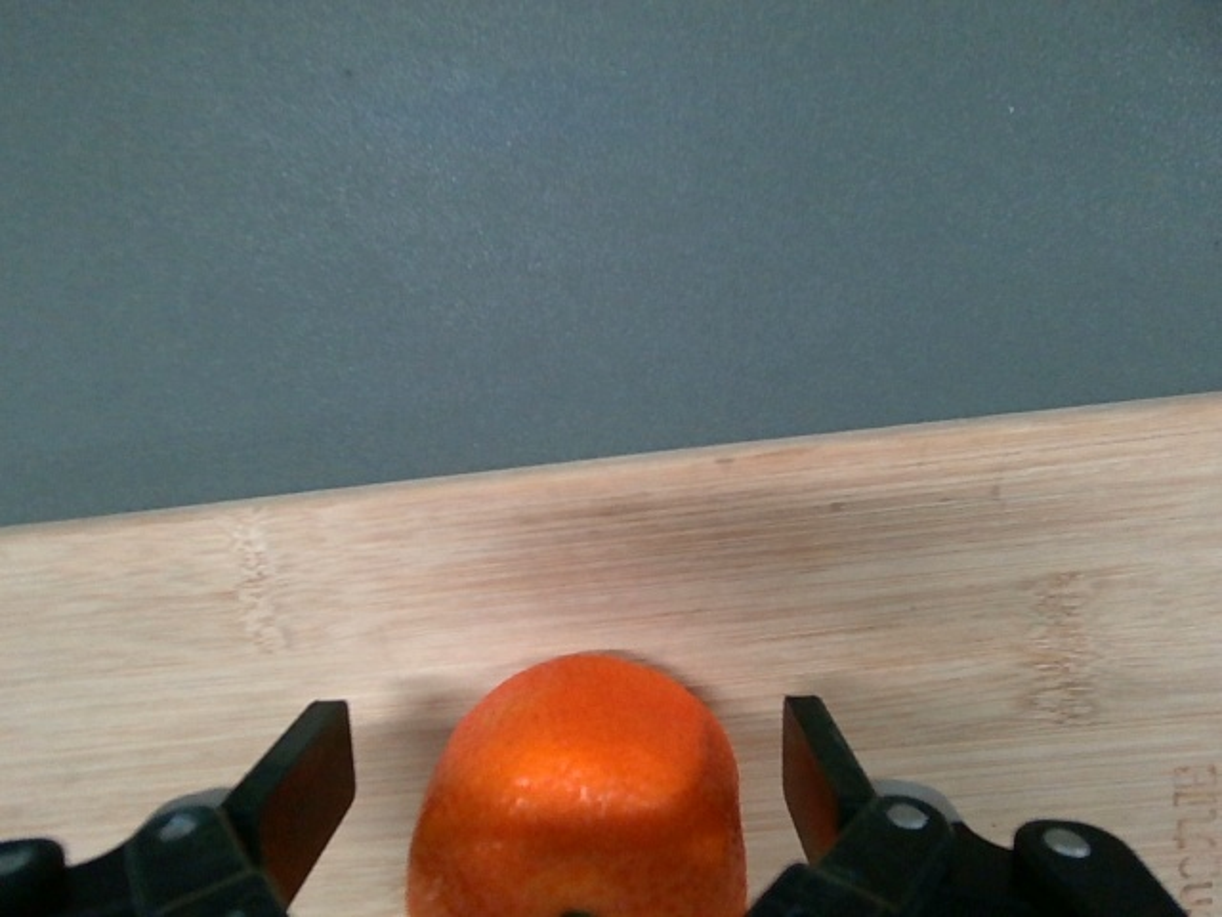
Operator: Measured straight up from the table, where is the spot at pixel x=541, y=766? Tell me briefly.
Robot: Its height is 2.2 inches.
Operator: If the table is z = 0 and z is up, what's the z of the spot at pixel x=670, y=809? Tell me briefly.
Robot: It's 2.3 inches up.
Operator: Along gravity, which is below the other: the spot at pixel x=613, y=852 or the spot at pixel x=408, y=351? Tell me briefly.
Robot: It's the spot at pixel x=408, y=351.
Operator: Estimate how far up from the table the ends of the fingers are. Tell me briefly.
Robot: The drop is 0.9 inches.
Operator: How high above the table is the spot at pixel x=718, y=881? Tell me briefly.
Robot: Its height is 2.3 inches.
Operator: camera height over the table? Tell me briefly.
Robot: The camera is at 7.0 inches.
